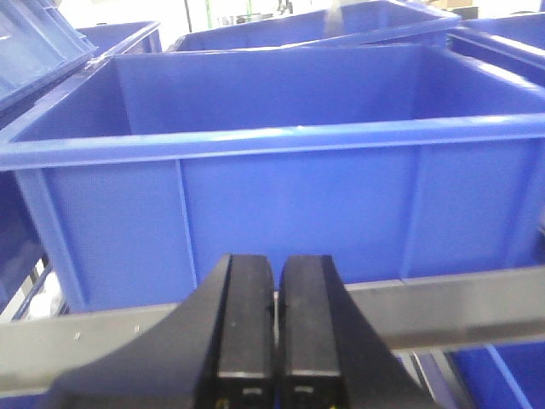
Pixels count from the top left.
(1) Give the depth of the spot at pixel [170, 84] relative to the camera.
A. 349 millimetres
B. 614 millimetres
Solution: B
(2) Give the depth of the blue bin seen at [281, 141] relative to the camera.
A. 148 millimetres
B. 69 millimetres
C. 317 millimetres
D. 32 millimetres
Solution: C
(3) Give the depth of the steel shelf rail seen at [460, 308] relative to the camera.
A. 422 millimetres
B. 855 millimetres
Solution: A
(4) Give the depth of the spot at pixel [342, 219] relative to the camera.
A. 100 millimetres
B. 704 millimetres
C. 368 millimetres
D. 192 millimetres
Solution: C
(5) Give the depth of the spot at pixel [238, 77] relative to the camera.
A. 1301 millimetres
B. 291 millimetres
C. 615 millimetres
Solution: C
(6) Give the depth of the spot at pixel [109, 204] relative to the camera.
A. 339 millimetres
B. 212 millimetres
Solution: A
